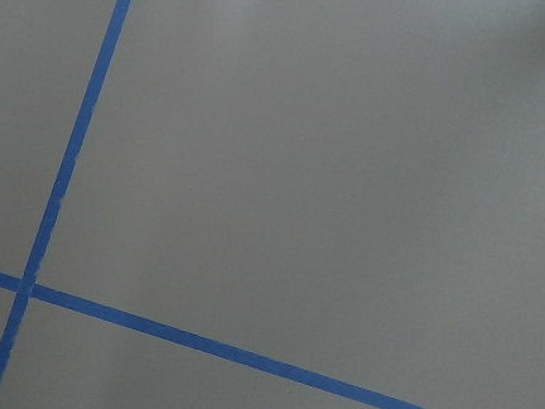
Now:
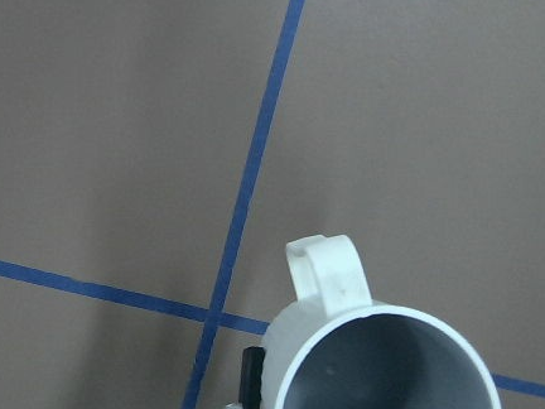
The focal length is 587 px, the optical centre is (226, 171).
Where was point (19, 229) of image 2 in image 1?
[380, 358]
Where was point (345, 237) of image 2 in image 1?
out of view
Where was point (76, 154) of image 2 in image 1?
[432, 292]
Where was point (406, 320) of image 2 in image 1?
out of view
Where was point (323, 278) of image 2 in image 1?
out of view
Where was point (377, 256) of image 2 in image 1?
out of view
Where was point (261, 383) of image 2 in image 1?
out of view
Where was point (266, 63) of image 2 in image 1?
out of view
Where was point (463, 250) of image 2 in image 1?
out of view
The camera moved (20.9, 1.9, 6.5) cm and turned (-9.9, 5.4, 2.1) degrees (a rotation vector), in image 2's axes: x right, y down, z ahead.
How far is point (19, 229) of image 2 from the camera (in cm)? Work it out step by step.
In image 1: (380, 358)
Lens distortion: small
Without the rotation = (380, 358) rotated by (9.9, -5.4, -2.1) degrees = (322, 244)
Disparity in x = 322 - 19 = 303 px
Pixels from centre = 322 - 226 = 96 px
Depth = (focal length × move right - pixels from centre × move ahead) / disparity = (587 × 20.9 - 96 × 6.5) / 303 = (12268.3 - 624) / 303 = 11644.3 / 303 = 38.4 cm
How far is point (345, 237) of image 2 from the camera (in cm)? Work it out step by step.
In image 1: out of view, so can't triangulate
Depth ≈ 21.2 cm
